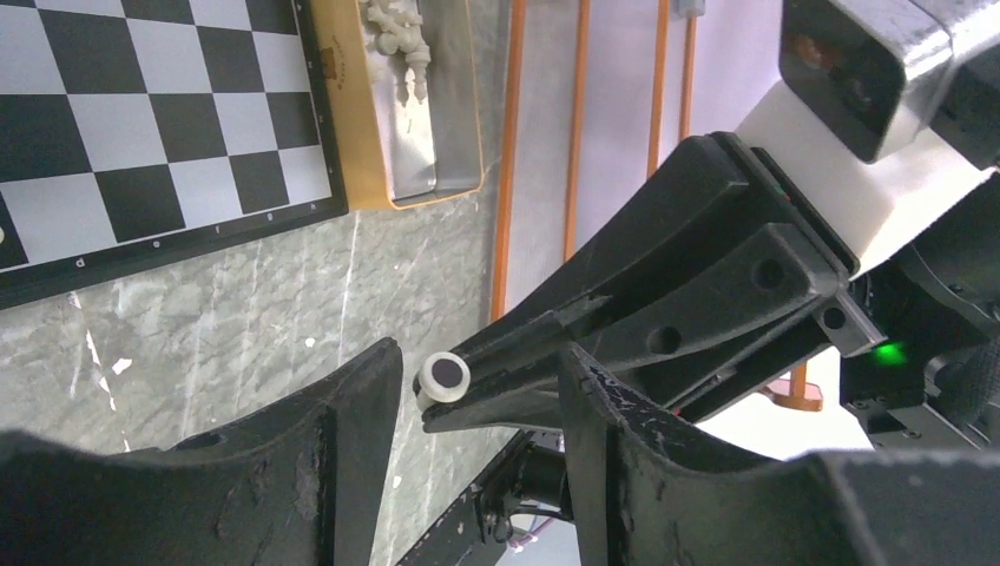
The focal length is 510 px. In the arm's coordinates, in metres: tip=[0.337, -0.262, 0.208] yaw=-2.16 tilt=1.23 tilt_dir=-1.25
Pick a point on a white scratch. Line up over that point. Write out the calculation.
White scratch: pixel (359, 212)
Where the gripper would land: (135, 306)
Gap right in the picture ≈ 0.149 m
Gap up in the picture ≈ 0.058 m
Picture right, in the arm's axes = (cos(yaw), sin(yaw)) = (cos(-2.16), sin(-2.16)) = (-0.556, -0.831)
Picture up, in the arm's axes = (-sin(yaw), cos(yaw)) = (0.831, -0.556)
Move = gap right × picture right + gap up × picture up = 0.149 × (-0.556, -0.831) + 0.058 × (0.831, -0.556) = (-0.035, -0.156) m
New position = tip + move = (0.337, -0.262) + (-0.035, -0.156) = (0.302, -0.418) m
Distance to move = √((-0.035)² + (-0.156)²) = 0.160 m
Lined up before moving (within 0.02 m)? 0.160 ≥ 0.02, so no
